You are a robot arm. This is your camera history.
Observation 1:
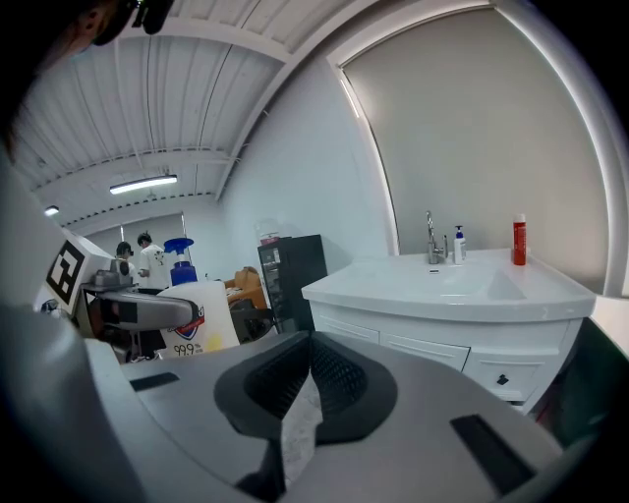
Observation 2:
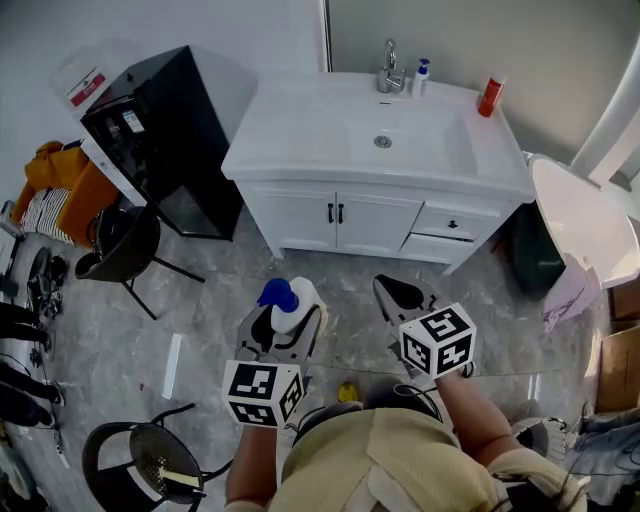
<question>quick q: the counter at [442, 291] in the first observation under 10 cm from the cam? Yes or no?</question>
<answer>No</answer>
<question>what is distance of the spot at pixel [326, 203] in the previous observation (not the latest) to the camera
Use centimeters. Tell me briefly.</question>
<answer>Estimated at 109.2 cm.</answer>
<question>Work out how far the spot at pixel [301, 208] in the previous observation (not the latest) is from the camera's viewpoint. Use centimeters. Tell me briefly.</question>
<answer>The spot at pixel [301, 208] in the previous observation (not the latest) sits about 130.2 cm away.</answer>
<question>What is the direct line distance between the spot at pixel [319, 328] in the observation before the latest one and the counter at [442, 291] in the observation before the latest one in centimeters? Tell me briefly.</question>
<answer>The distance is about 54.5 cm.</answer>
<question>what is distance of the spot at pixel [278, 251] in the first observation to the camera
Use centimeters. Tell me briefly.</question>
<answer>Looks like 97.1 cm.</answer>
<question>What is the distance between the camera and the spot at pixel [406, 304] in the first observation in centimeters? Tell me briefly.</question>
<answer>36.8 cm.</answer>
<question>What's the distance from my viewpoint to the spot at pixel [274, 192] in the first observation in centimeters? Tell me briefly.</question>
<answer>Around 155.3 cm.</answer>
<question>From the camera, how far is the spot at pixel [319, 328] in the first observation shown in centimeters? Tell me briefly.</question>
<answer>68.3 cm.</answer>
